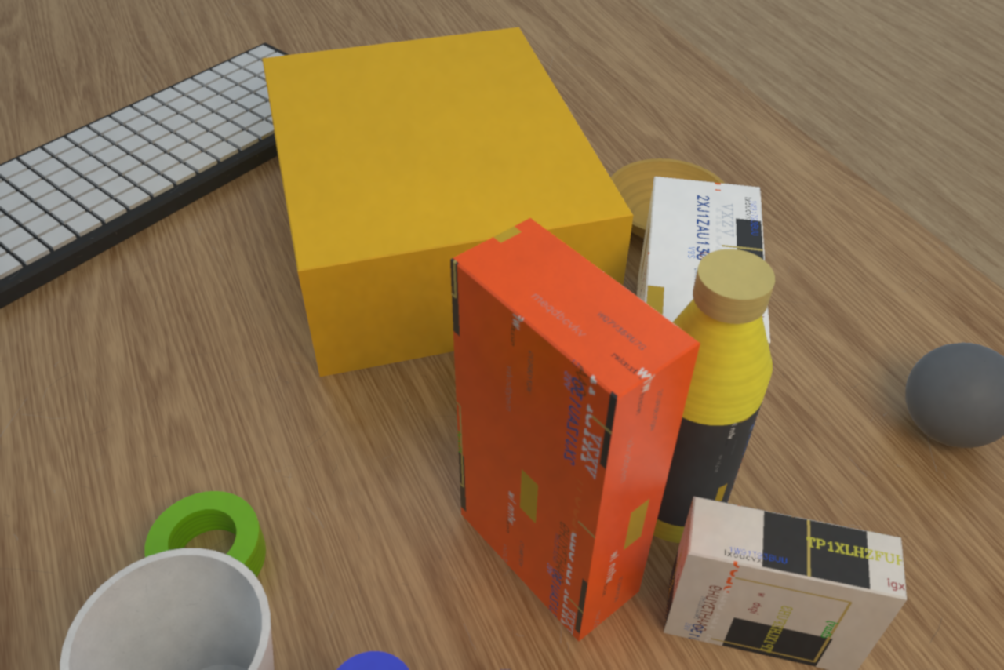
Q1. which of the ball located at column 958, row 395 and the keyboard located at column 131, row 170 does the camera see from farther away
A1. the keyboard

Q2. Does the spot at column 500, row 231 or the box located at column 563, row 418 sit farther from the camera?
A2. the spot at column 500, row 231

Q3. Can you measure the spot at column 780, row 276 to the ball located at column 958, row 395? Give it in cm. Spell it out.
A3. sixteen centimetres

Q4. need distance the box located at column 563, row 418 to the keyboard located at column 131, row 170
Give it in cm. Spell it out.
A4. forty-six centimetres

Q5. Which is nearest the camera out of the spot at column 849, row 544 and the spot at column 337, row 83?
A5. the spot at column 849, row 544

